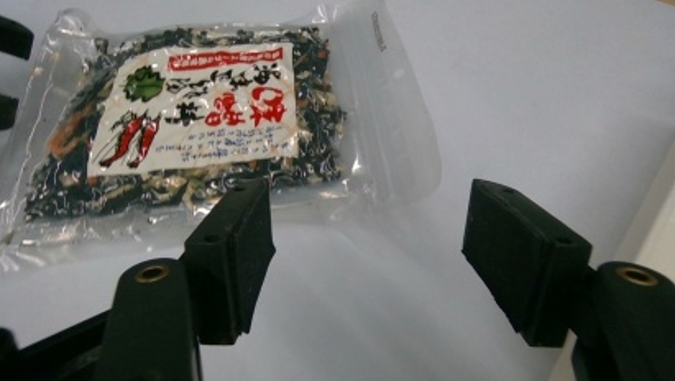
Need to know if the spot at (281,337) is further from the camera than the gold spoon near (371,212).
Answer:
Gold spoon not visible
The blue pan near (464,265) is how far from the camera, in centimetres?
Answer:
No blue pan in this image
